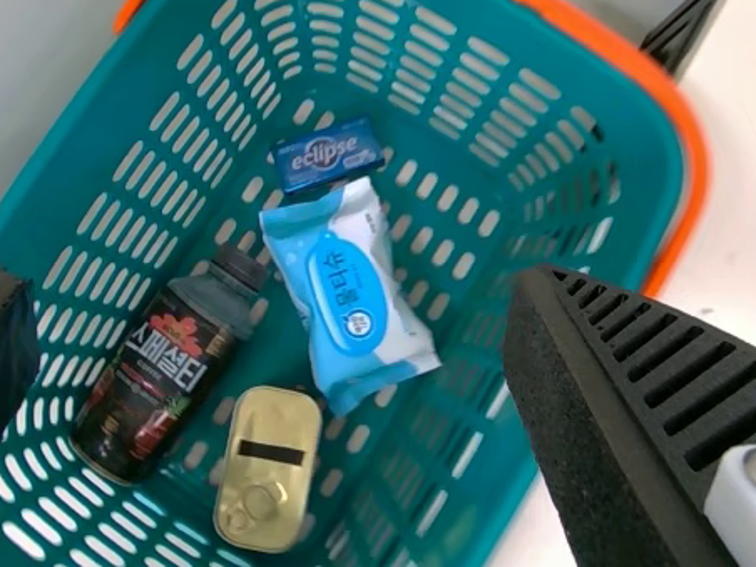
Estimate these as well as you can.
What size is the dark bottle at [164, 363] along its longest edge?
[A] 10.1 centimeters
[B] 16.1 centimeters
B
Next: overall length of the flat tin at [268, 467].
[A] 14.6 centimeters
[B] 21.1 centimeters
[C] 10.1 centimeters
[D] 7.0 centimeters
C
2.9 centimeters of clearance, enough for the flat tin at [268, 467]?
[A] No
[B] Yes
A
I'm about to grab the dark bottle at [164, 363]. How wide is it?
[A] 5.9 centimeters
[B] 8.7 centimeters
A
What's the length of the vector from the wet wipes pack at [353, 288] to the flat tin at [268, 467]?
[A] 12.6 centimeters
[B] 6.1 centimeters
A
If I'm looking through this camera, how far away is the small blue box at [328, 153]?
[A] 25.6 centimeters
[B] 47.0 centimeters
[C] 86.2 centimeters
B
